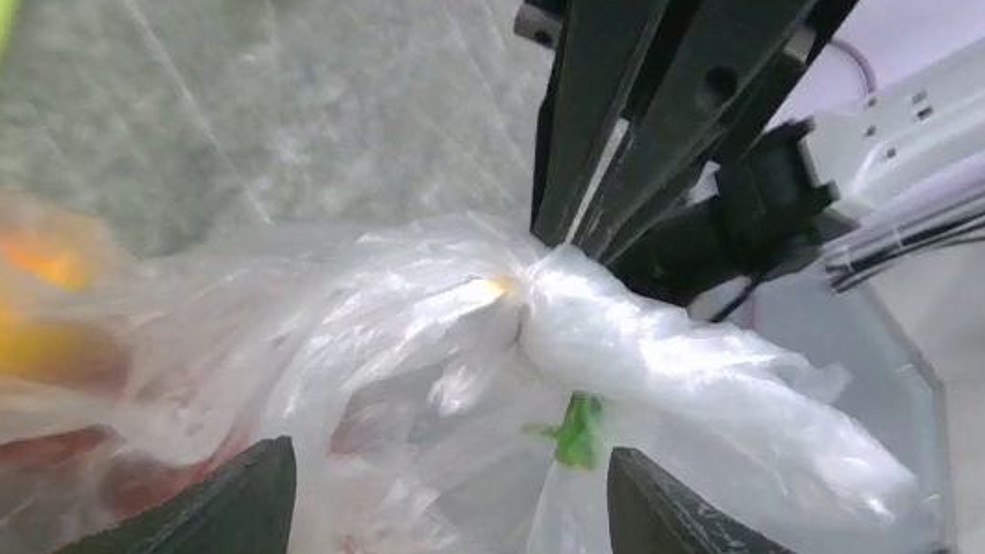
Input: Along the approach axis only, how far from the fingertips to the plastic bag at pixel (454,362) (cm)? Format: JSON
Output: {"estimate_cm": 4.2}
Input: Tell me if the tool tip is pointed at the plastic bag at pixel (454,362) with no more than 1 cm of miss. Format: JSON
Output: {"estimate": false}
